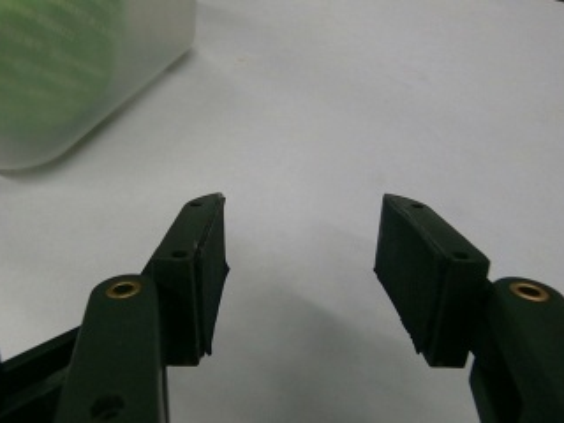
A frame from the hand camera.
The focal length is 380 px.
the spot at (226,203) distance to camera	146 mm
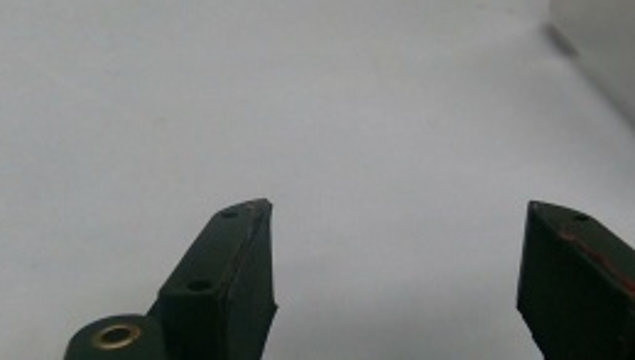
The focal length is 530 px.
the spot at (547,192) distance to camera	166 mm
